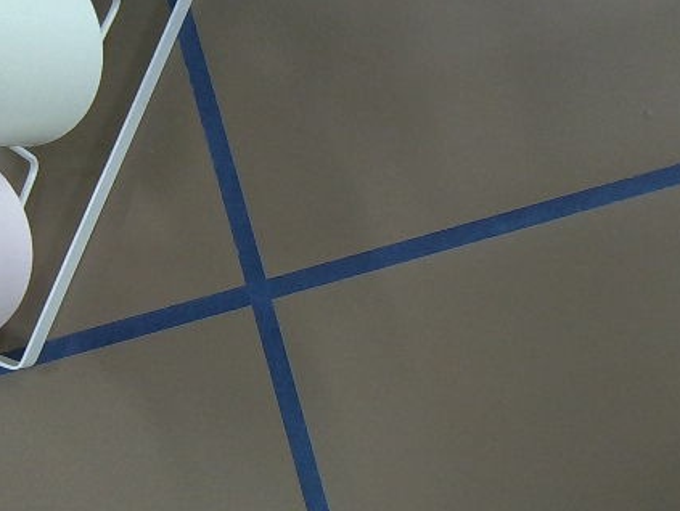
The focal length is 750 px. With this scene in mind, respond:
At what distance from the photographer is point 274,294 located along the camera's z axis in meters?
0.358

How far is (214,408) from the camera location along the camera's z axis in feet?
1.166

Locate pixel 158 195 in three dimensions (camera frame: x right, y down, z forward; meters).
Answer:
(-0.086, -0.029, 0.362)

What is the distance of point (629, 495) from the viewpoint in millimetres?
347

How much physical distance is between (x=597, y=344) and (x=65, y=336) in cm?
25.2

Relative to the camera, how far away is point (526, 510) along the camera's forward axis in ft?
1.143

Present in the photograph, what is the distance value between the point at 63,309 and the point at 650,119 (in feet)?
0.972

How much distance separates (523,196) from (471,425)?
0.112 m

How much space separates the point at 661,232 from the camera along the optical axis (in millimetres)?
355

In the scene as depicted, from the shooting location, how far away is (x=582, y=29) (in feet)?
1.187

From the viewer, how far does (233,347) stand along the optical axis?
35.7cm

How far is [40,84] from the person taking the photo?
0.844ft

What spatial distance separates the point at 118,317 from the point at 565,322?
0.697ft

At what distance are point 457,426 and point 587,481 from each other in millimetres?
67

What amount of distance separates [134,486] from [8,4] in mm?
218

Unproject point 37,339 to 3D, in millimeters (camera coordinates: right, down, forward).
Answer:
(-140, 39, 355)

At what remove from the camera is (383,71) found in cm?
36.3

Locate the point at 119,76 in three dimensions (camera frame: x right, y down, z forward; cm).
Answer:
(-10.5, -8.6, 36.5)
